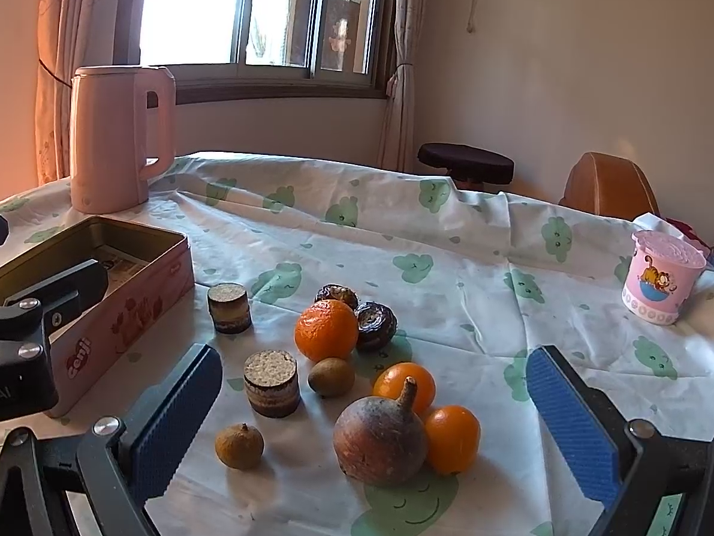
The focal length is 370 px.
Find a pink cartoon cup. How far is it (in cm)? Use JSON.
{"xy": [666, 268], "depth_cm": 30.4}
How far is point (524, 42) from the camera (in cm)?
207.7
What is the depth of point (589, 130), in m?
2.044
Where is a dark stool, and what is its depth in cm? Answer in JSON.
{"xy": [473, 167], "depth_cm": 205.1}
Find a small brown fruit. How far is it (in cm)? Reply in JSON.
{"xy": [240, 443], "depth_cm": 15.9}
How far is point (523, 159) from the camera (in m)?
2.333
